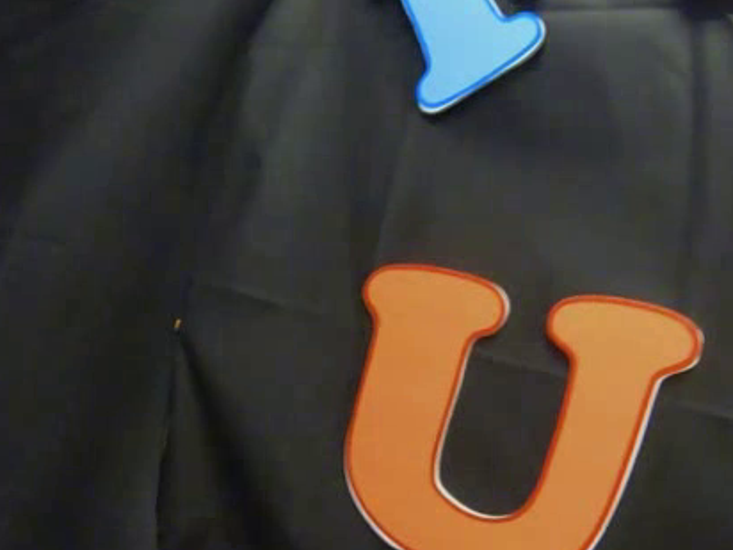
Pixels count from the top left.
| point (370, 522) camera range | 0.492 metres |
| point (547, 349) farther than point (605, 499) by | 0.065 metres |
| Euclidean point (18, 426)–point (547, 349) | 0.617 metres |
| camera range to point (333, 171) | 0.609 metres |
| closer to viewer point (330, 440) vs point (596, 16) | point (596, 16) |
| viewer distance to point (18, 426) | 0.593 metres |
